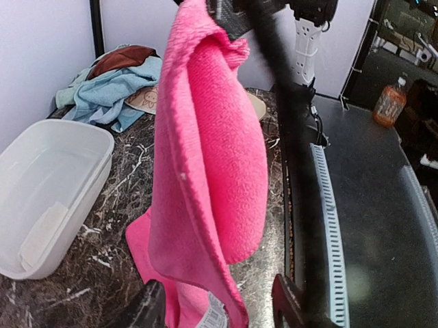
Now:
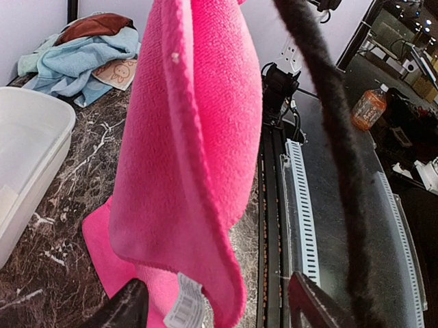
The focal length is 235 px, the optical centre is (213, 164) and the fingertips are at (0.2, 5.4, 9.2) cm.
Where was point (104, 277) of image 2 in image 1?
[145, 276]
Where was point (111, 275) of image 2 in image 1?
[152, 273]
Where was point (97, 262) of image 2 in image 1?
[139, 263]
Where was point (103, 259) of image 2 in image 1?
[144, 260]
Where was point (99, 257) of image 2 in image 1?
[141, 258]
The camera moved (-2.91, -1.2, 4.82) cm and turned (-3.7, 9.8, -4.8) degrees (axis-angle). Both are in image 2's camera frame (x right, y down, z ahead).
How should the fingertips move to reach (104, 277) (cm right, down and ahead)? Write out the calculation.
Match in image 1: (145, 276)
Lens distortion: too large to triangulate
Estimated depth ≈ 27.4 cm
Right of the camera ≈ -15.0 cm
Down from the camera ≈ 15.5 cm
From the fingertips = (right, down, depth) − fingertips = (-15.0, 15.5, 27.4) − (0.2, 5.4, 9.2) = (-15.2, 10.1, 18.2) cm
Between the fingers? no
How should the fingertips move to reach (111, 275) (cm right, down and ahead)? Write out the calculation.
Match in image 1: (152, 273)
Lens distortion: too large to triangulate
Estimated depth ≈ 27.7 cm
Right of the camera ≈ -13.9 cm
Down from the camera ≈ 15.1 cm
From the fingertips = (right, down, depth) − fingertips = (-13.9, 15.1, 27.7) − (0.2, 5.4, 9.2) = (-14.1, 9.7, 18.5) cm
Between the fingers? no
